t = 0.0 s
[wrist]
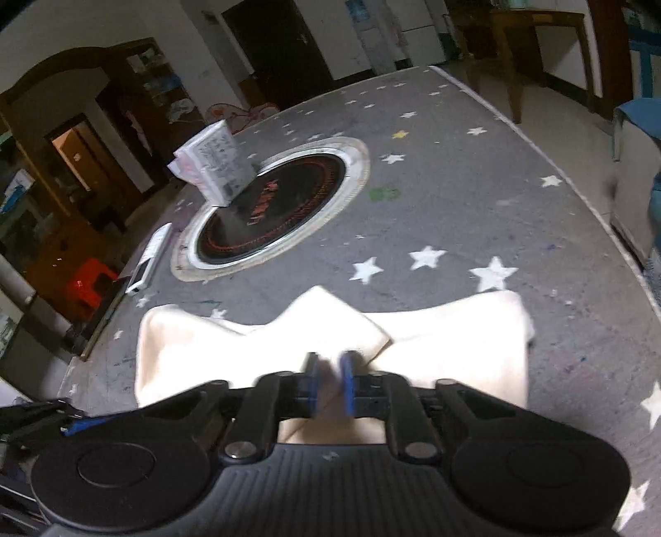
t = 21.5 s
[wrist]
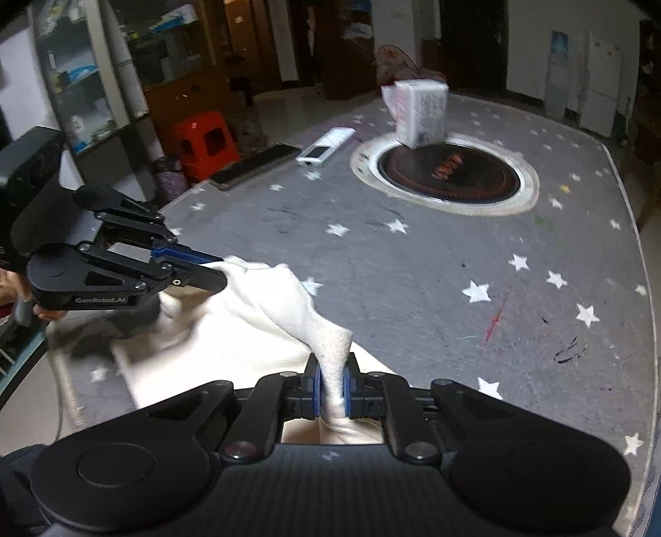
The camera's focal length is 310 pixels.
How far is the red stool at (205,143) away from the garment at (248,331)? 1.968 m
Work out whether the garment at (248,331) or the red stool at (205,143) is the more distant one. the red stool
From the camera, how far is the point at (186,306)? 0.238 m
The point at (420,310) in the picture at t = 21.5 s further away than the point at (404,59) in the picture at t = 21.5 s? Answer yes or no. no
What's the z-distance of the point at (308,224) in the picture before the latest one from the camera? 0.308 m
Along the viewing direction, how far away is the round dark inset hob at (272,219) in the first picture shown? 0.354 m
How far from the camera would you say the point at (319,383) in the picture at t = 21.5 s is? 0.105 m
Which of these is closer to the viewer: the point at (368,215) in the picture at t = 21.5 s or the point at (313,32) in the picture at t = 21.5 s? the point at (368,215) in the picture at t = 21.5 s
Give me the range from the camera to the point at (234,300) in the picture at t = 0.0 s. 0.273 m
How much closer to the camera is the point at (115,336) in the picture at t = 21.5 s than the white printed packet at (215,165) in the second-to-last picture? 0.150 m
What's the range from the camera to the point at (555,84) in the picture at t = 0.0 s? 1.613 m
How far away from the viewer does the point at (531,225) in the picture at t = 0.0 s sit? 0.189 m
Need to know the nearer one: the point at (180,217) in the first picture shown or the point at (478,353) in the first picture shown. the point at (478,353) in the first picture shown
